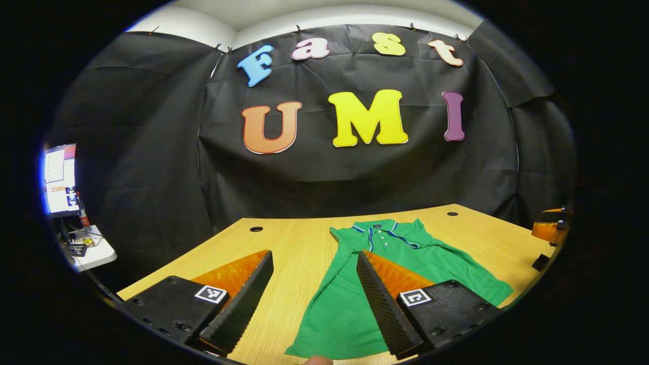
The z-distance from the camera to the green polo shirt seen at x=400, y=258 is 31.0 cm.
Of the wooden table seen at x=284, y=243 and the surface at x=223, y=204, the more distant from the viewpoint is the surface at x=223, y=204.
Depth comparison of the surface at x=199, y=226 and the surface at x=285, y=241: the farther is the surface at x=199, y=226.
The surface at x=296, y=288 sits 26.2 cm from the camera.
The image puts the surface at x=336, y=208 at a depth of 70.6 cm.
From where the picture was taken, the surface at x=274, y=301 is about 21.9 cm away.
From the viewpoint of this photo, the surface at x=361, y=116 is 61.6 cm away.
The vector from the surface at x=285, y=241 to the green polo shirt seen at x=400, y=258 has a length of 34.2 cm.
